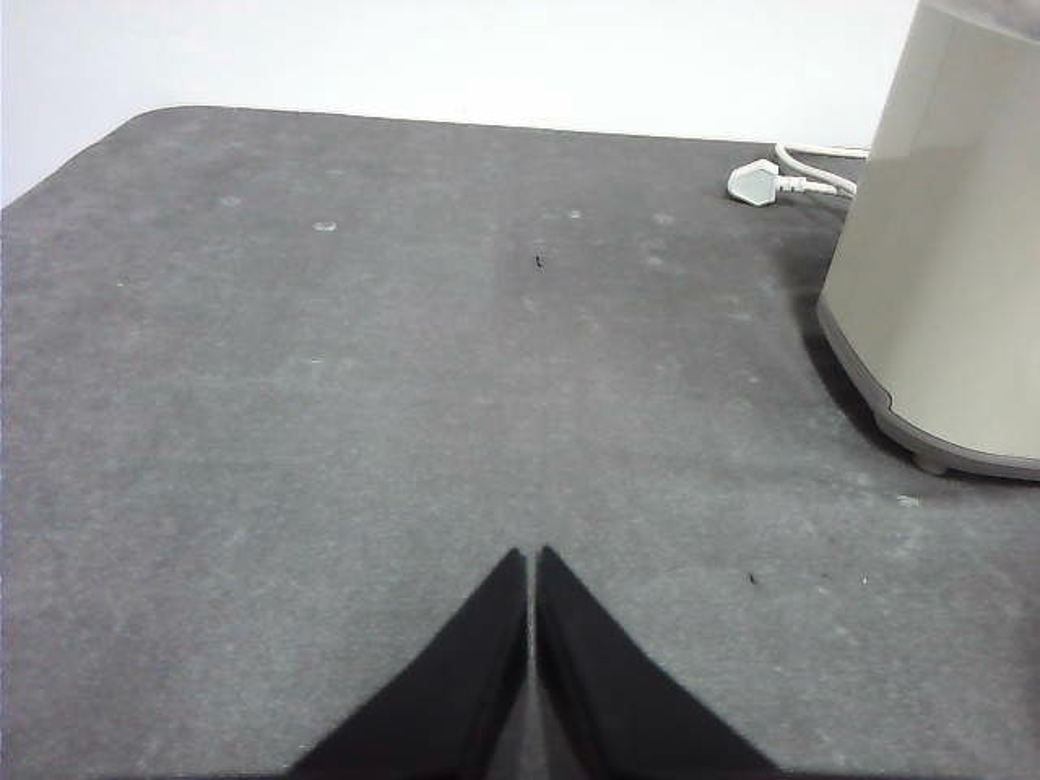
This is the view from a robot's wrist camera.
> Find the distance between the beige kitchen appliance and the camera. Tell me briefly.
Depth: 29.8 centimeters.
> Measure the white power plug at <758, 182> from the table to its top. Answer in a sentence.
Its top is 2.6 centimeters up.
